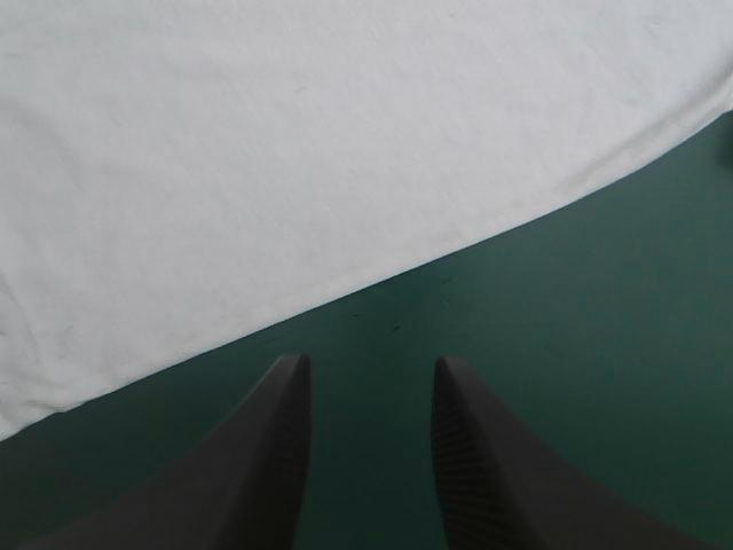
Between the surface at (115, 251) and the surface at (696, 300), how far is it, in inches? Answer in a sentence. The vector from the surface at (696, 300) to the surface at (115, 251) has a length of 10.3 inches.
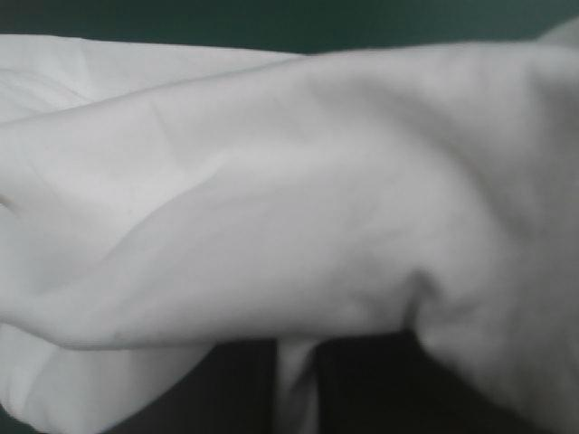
Between the surface at (329, 382) and the surface at (381, 32), how far is it, in inches? Answer in a sentence. The vector from the surface at (381, 32) to the surface at (329, 382) has a length of 3.2 inches.
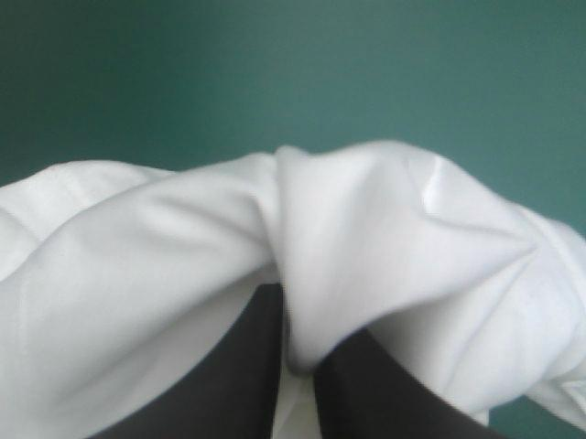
Between the surface at (114, 283) and the surface at (580, 70), how far is it, in inches? Answer in a sentence. The vector from the surface at (580, 70) to the surface at (114, 283) has a length of 7.2 inches.
